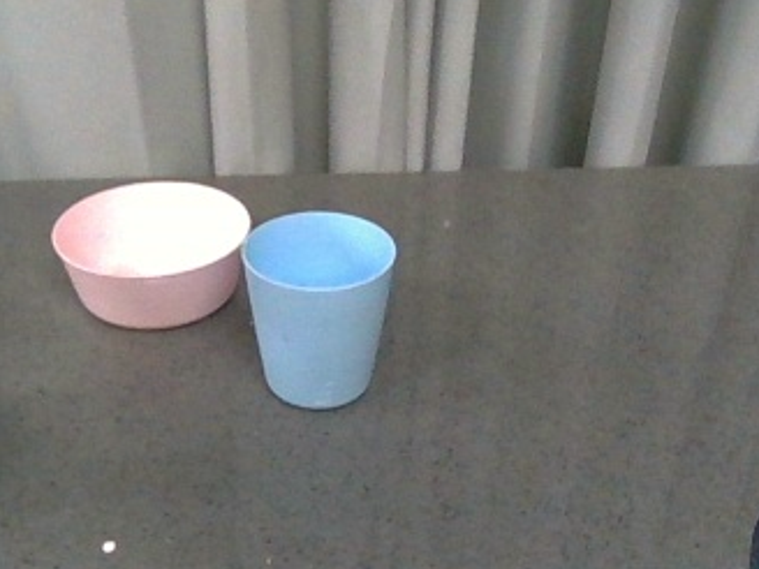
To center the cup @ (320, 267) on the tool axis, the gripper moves 0.6 cm right and 15.5 cm down.
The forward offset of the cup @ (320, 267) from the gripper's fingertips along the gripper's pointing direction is 37.3 cm.
